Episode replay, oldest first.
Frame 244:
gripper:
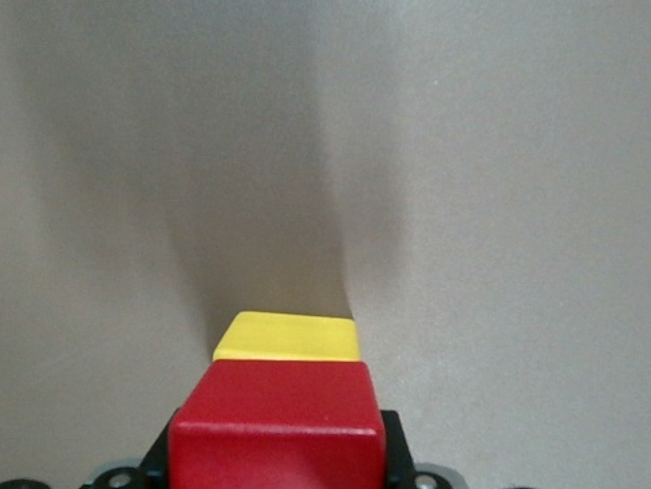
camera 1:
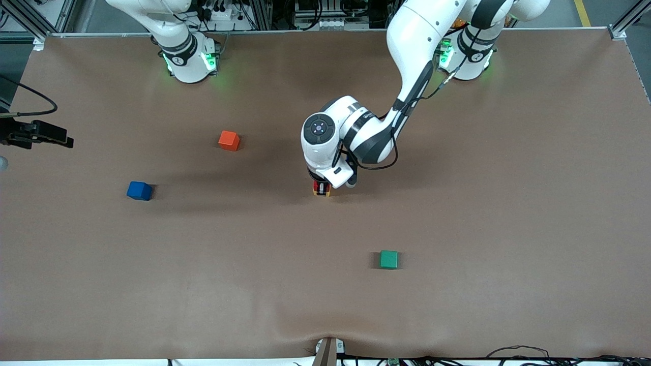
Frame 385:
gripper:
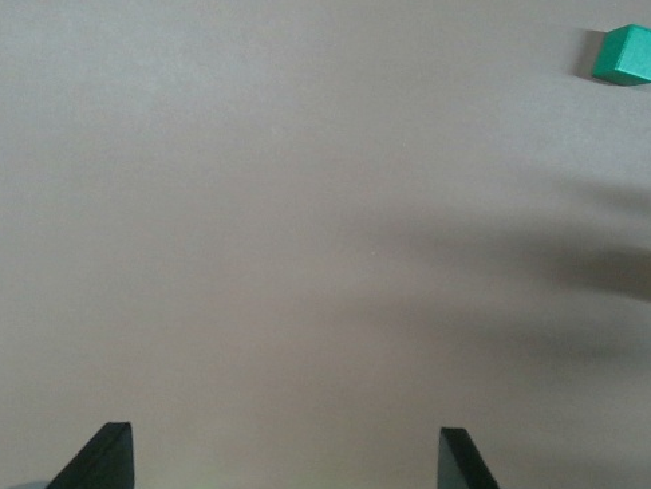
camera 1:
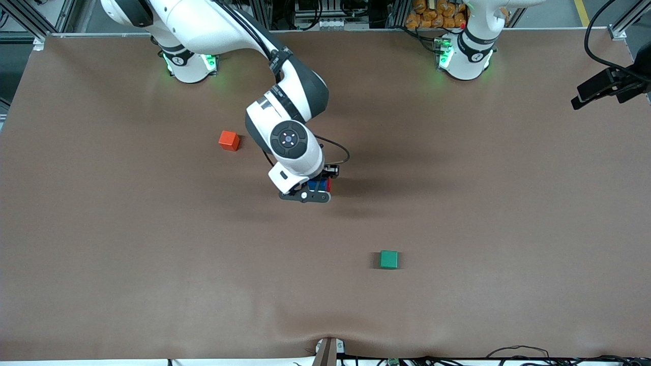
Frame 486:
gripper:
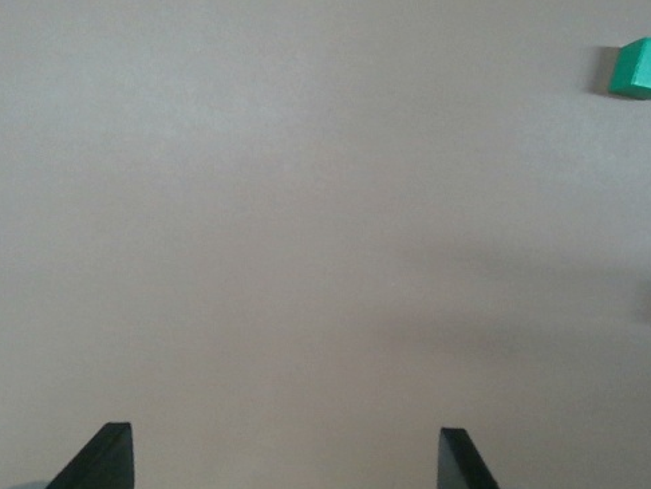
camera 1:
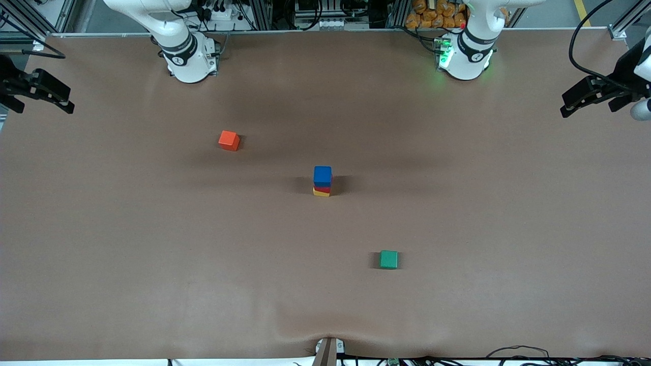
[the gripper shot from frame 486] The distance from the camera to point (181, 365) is 67 centimetres.
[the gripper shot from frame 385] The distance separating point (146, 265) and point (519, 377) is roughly 51 centimetres.
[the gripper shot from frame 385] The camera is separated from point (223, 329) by 67 centimetres.
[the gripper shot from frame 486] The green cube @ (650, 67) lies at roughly 55 centimetres from the camera.
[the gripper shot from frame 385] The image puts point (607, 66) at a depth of 59 centimetres.
